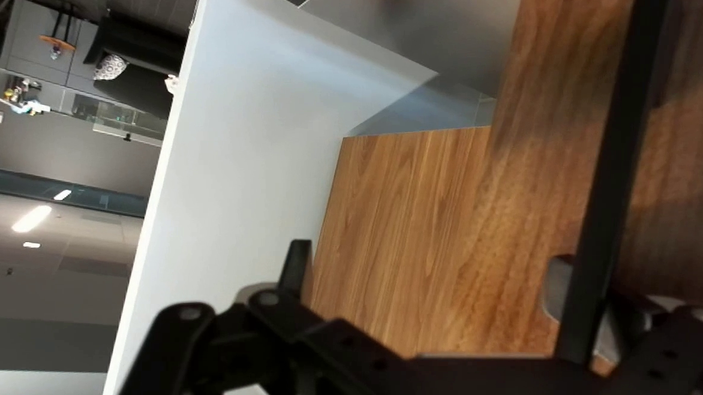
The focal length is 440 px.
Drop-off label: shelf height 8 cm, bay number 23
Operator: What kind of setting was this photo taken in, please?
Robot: It was taken indoors, in a room with ceiling lights.
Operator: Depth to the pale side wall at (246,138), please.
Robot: Its depth is about 82.2 cm.
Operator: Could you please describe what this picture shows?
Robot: A sideways view from a camera mounted near a black gripper shows brown wood-grain surfaces beside a pale panel, with an indoor room and lit ceiling lights in the background at the left.
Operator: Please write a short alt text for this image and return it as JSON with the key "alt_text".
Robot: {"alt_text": "Tilted close-up of wood-grain surfaces and a pale panel, with black gripper parts in the foreground"}
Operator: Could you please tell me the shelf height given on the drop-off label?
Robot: 8 cm
